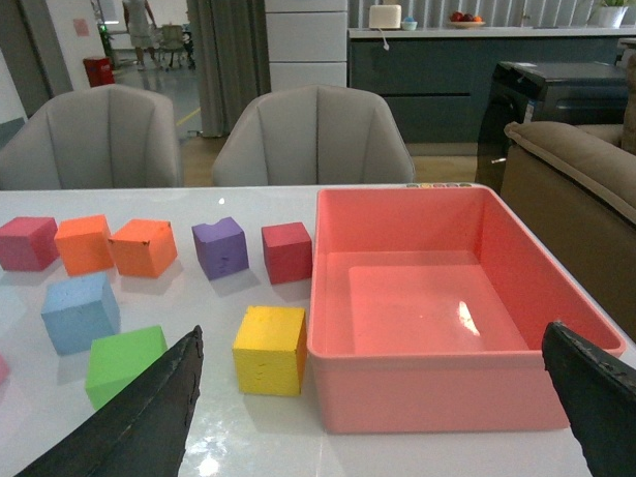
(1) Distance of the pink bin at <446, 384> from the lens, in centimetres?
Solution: ~32.6 cm
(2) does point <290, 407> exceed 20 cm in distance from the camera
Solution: yes
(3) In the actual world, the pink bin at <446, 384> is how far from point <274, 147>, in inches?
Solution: ~33.0 in
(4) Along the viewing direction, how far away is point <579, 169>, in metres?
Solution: ~1.214 m
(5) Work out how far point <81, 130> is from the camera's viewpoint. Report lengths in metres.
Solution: ~1.065 m
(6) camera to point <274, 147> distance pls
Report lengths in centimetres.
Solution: ~105.8 cm
